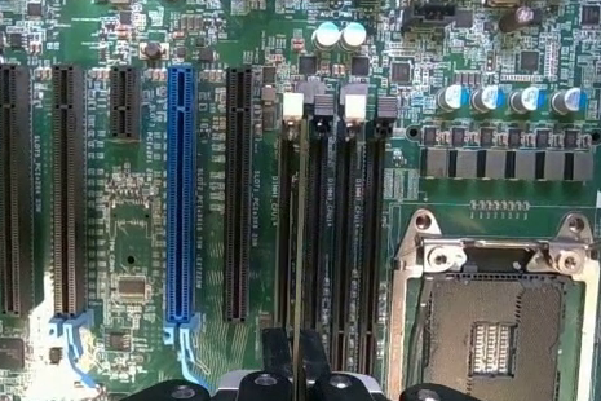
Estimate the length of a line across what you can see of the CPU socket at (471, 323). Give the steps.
Real span ≈ 7.7 cm
Endpoints: (389, 321), (596, 328)
Span in pixels = sqrt((596 - 389)^2 + (328 - 321)^2) = 207 px
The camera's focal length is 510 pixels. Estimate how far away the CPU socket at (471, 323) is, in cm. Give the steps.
Depth = focal length * real span / span in pixels = 510 * 7.7 / 207 = 19.0 cm
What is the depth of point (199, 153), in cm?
18.5
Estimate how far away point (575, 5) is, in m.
0.18
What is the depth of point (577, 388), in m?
0.19
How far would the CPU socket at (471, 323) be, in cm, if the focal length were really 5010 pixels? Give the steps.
Depth = focal length * real span / span in pixels = 5010 * 7.7 / 207 = 186.4 cm
